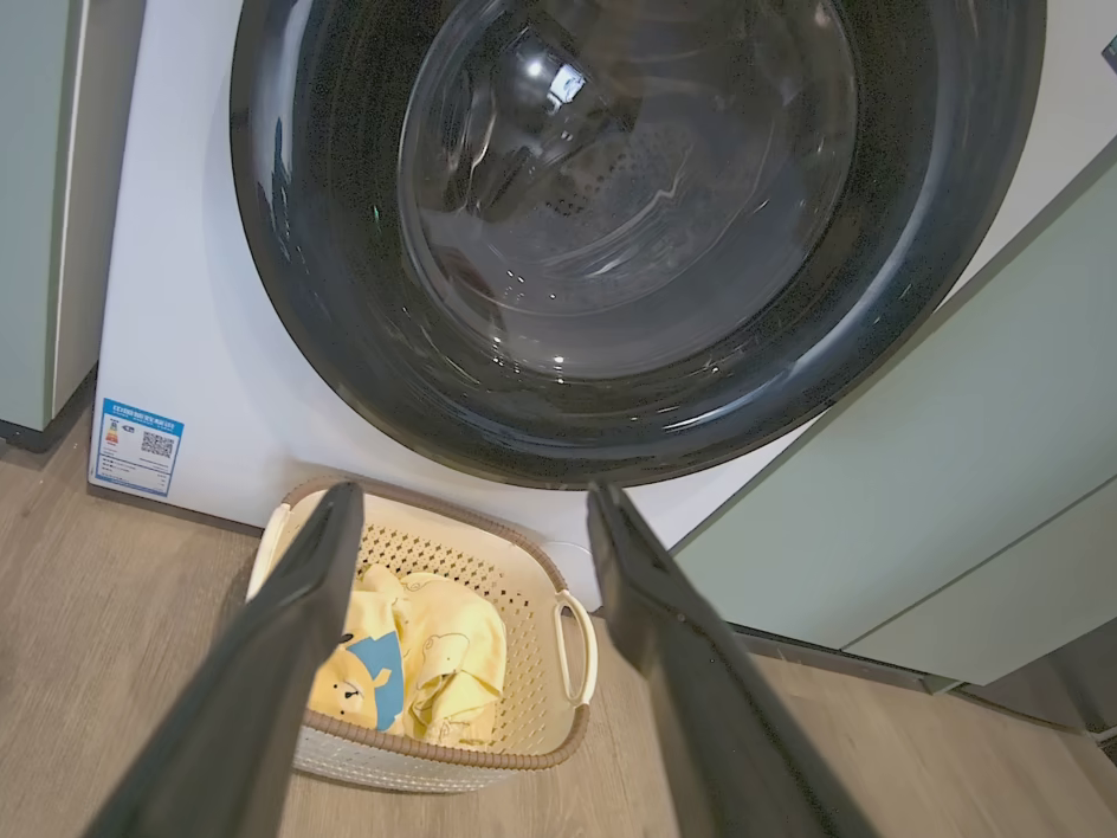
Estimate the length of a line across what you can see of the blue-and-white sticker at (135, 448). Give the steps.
Physical size ~ 7.2 cm
Edges: (97, 440), (175, 458)
Size in the image = sqrt((175 - 97)**2 + (458 - 440)**2) = 80 px
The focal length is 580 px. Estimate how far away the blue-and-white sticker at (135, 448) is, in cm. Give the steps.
Distance from the camera = focal length * physical size / size in the image = 580 * 7.2 / 80 = 52.2 cm
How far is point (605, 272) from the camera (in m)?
0.445
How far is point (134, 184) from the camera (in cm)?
37.9
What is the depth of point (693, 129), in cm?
37.7
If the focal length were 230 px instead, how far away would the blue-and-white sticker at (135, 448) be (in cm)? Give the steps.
Distance from the camera = focal length * physical size / size in the image = 230 * 7.2 / 80 = 20.7 cm
